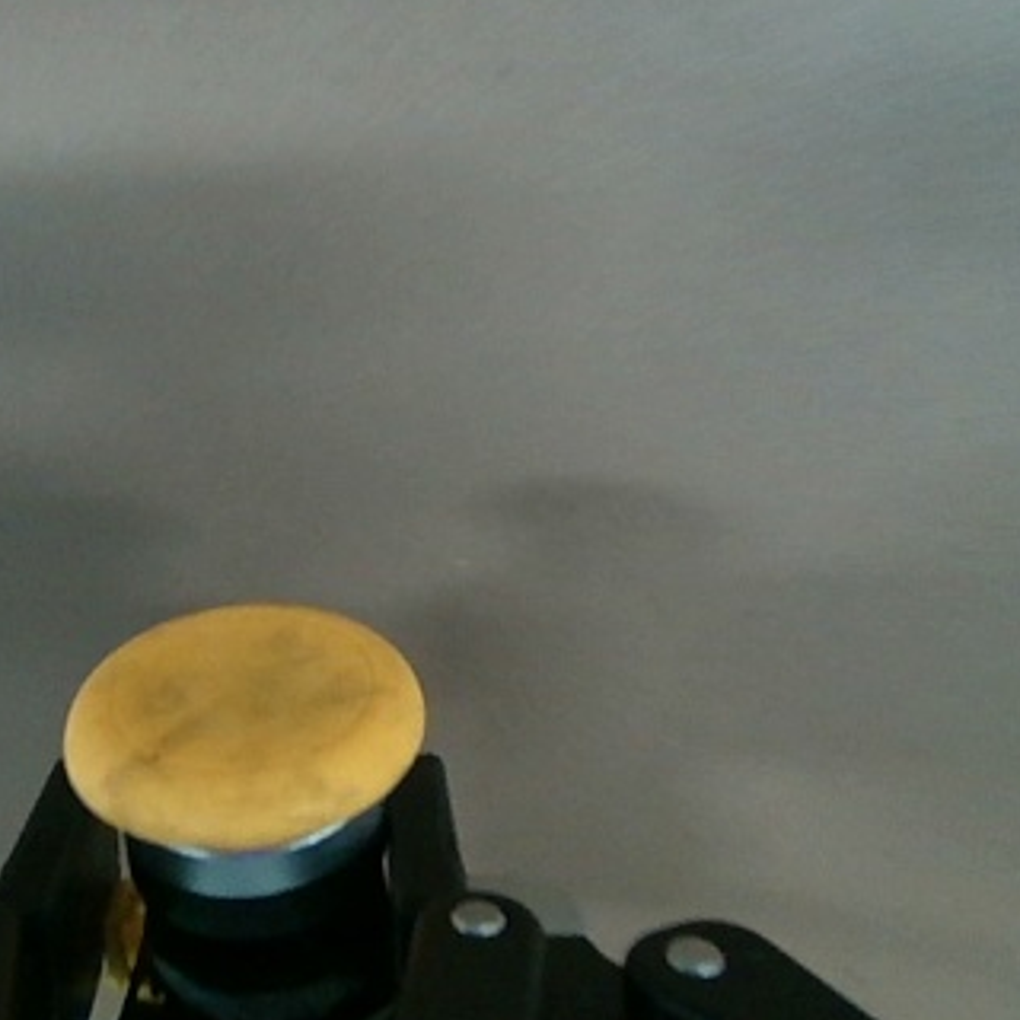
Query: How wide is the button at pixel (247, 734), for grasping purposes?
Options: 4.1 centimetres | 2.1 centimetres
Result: 4.1 centimetres
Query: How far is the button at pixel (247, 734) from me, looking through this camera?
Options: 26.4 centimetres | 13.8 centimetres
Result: 13.8 centimetres
